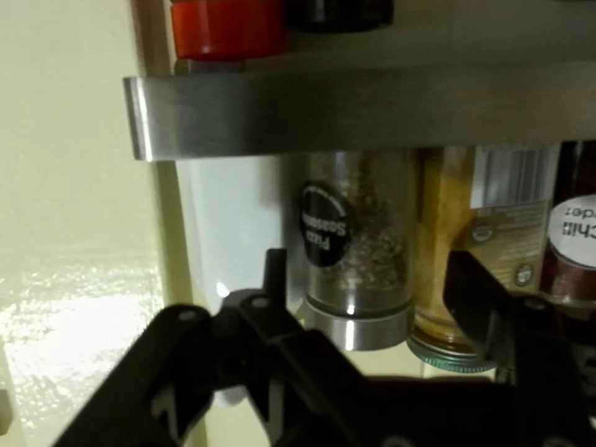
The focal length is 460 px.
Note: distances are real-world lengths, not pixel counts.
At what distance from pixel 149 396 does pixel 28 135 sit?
15.2 cm

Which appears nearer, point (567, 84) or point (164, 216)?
point (567, 84)

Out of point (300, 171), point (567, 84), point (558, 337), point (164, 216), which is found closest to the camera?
point (558, 337)

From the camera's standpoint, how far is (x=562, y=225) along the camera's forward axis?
7.31 inches

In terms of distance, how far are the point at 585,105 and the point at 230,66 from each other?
0.396ft

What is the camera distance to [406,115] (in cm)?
14.0

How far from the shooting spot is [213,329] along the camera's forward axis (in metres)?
0.117

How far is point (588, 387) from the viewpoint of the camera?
11.9cm

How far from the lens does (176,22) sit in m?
0.162

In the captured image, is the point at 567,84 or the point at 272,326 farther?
the point at 567,84

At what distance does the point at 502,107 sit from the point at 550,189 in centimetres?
5.0

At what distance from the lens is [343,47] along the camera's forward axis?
212mm

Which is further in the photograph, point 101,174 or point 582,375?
point 101,174

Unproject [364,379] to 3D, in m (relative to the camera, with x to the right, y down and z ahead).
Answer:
(0.013, 0.030, 0.087)

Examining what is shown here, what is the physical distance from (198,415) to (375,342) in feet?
0.267

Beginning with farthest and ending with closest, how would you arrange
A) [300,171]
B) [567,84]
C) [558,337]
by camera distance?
[300,171] → [567,84] → [558,337]

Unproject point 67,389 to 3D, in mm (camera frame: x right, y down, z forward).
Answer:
(-119, 86, 231)

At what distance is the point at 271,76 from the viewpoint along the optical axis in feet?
0.429

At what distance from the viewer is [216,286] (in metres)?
0.188

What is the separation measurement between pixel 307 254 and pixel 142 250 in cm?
8.2

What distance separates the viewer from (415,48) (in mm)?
220

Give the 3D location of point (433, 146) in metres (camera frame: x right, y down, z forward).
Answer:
(0.042, -0.024, 0.144)

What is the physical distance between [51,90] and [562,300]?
22.8 centimetres
